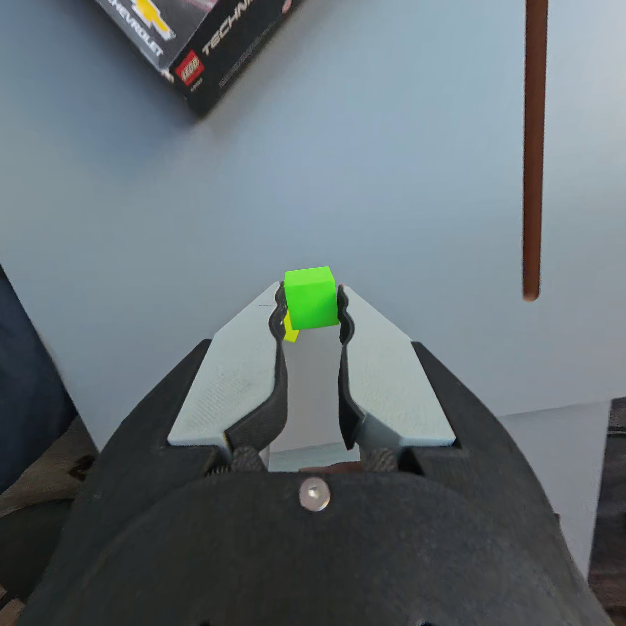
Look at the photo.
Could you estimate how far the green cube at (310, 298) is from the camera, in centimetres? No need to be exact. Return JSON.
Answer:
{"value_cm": 13}
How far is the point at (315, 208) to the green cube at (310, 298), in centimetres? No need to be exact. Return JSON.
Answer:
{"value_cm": 18}
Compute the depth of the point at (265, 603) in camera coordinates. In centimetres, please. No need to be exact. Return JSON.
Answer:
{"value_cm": 4}
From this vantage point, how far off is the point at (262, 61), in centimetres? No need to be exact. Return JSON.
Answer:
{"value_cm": 25}
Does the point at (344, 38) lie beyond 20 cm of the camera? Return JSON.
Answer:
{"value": true}
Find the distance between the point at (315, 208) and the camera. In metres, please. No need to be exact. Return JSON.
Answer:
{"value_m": 0.28}
